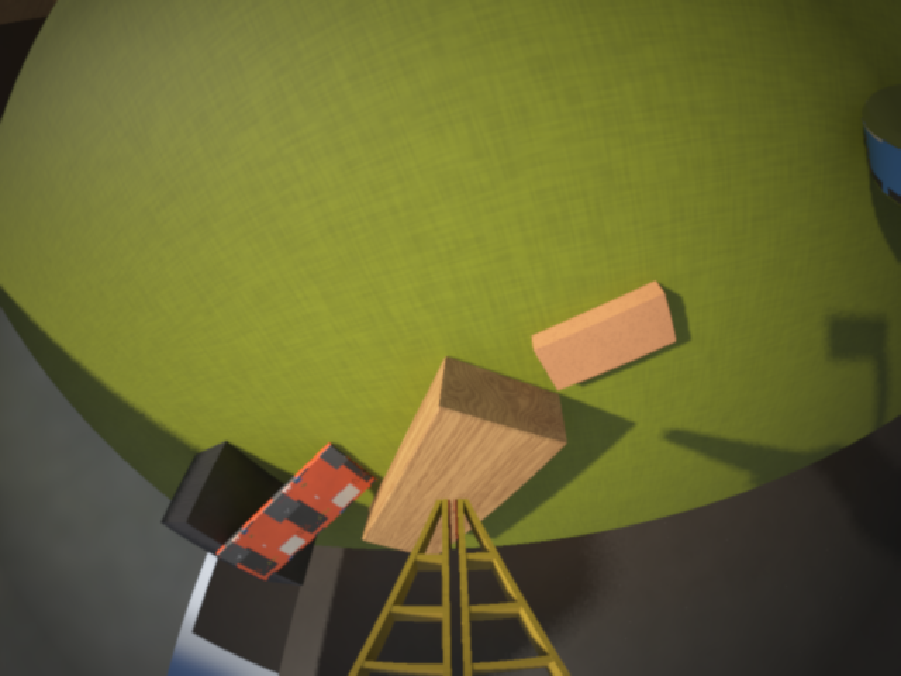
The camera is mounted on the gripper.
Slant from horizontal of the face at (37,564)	90 deg
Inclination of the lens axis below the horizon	52 deg
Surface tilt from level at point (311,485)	39 deg
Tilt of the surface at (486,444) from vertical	90 deg
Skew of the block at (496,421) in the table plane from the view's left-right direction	69 deg
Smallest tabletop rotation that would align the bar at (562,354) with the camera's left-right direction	33 deg
